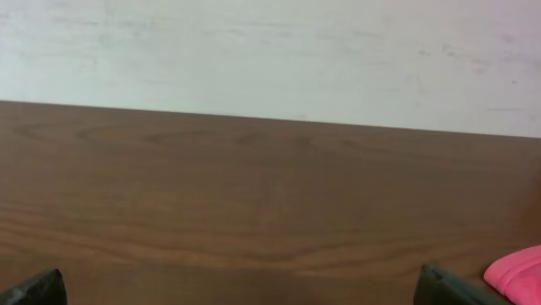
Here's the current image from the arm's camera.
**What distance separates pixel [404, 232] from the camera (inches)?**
15.5

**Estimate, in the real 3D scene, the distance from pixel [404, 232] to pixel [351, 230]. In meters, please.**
0.058

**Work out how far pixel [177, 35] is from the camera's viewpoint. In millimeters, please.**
545

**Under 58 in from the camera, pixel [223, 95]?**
yes

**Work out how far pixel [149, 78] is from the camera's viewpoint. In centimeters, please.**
57.3

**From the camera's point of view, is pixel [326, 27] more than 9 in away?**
yes

